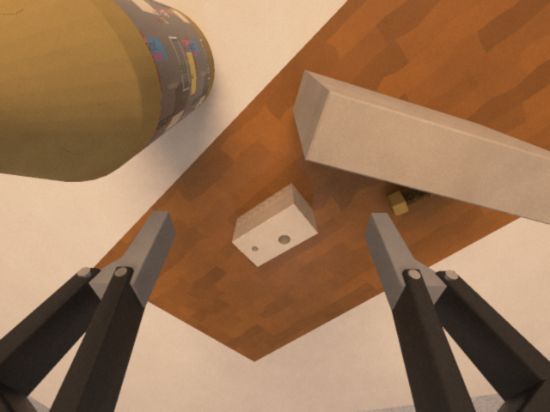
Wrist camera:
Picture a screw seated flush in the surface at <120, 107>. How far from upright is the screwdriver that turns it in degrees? 59
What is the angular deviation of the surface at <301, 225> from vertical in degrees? 90
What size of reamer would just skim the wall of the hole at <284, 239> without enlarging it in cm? 1.0
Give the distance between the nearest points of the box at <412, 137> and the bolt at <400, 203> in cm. 2.2
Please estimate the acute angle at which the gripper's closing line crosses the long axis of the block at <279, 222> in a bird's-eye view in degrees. 37
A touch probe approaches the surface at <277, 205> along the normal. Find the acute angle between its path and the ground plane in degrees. 0
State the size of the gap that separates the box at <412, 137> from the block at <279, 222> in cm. 5.8
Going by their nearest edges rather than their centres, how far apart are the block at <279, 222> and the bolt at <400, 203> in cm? 6.4
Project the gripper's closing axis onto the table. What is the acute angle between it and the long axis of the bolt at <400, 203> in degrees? 28
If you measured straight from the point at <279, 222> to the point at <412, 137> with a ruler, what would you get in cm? 12.2
